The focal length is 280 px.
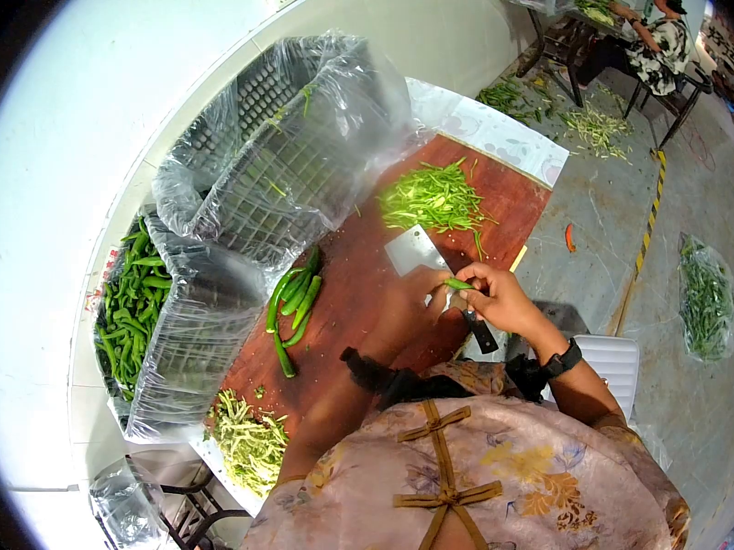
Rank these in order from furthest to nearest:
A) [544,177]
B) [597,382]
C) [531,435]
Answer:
[544,177], [597,382], [531,435]

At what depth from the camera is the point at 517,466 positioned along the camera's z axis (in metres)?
0.16

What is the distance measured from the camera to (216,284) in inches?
19.19

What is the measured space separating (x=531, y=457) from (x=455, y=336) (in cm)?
32.6

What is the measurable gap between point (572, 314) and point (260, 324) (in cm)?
122.6

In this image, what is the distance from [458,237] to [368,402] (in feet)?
1.17

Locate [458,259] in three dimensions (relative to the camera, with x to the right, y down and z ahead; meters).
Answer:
(0.177, -0.031, 0.527)

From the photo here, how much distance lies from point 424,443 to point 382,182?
526 millimetres

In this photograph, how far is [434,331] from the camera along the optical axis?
0.50 meters

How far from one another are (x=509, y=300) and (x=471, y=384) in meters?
0.14

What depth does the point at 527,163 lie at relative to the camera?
0.53 m

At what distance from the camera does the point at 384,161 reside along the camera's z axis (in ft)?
1.98

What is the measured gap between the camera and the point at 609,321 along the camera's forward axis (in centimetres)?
93.6

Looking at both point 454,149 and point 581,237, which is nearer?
point 454,149

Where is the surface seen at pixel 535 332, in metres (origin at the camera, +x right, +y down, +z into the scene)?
(0.203, 0.068, 0.294)

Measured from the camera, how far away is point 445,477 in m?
0.19

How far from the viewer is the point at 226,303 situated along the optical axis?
53.1 cm

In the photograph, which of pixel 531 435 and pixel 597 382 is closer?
pixel 531 435

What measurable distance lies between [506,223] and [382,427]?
0.44 meters

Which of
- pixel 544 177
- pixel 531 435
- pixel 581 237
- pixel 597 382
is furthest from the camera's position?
pixel 581 237

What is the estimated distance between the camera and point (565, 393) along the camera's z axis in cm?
27.0

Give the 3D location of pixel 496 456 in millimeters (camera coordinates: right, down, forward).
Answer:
(106, 152, 182)

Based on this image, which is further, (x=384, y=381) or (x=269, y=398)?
(x=269, y=398)
